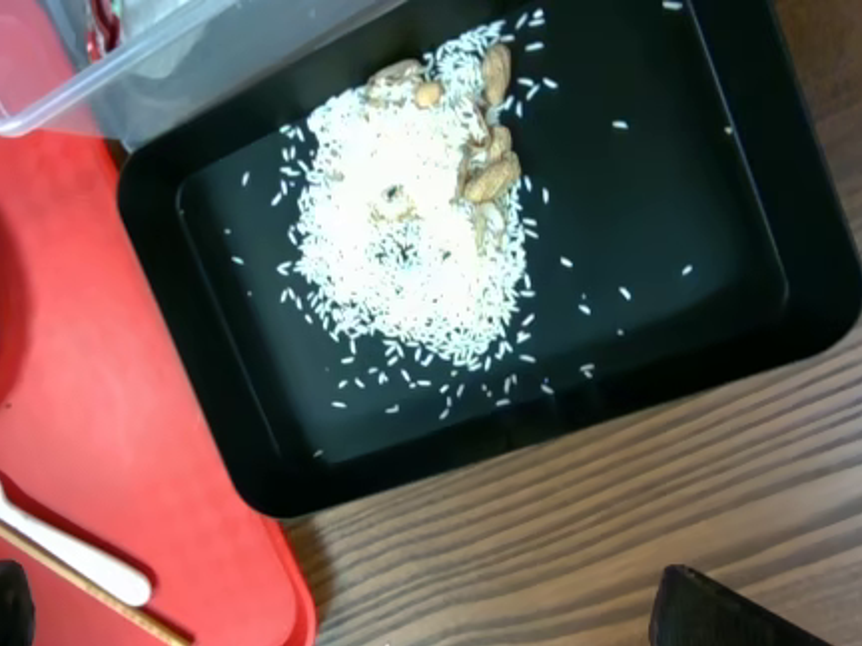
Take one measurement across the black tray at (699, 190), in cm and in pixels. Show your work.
True size ≈ 27.2 cm
Edges: (167, 319), (806, 116)
Apparent size = √((806 − 167)² + (319 − 116)²) = 670 px
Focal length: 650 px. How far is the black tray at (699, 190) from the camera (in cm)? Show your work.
Distance from the camera = focal length × true size ÷ apparent size = 650 × 27.2 ÷ 670 = 26.4 cm
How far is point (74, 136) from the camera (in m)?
0.341
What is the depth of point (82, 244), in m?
0.351
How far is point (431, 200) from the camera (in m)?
0.294
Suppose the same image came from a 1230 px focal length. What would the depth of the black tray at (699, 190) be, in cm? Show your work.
Distance from the camera = focal length × true size ÷ apparent size = 1230 × 27.2 ÷ 670 = 49.9 cm
